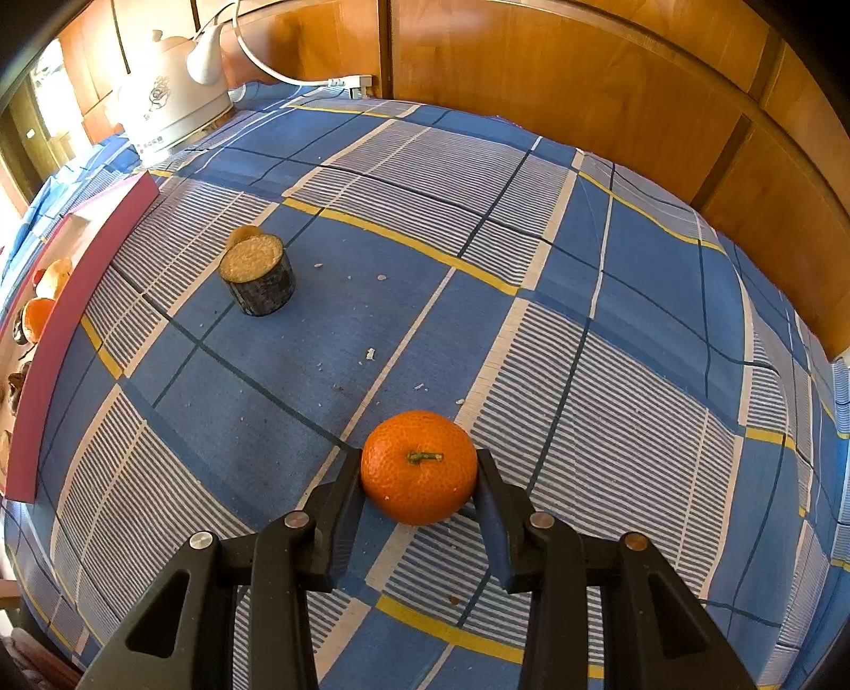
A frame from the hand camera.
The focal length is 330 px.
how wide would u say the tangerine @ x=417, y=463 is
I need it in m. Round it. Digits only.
0.04

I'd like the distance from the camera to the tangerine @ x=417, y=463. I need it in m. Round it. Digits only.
0.09

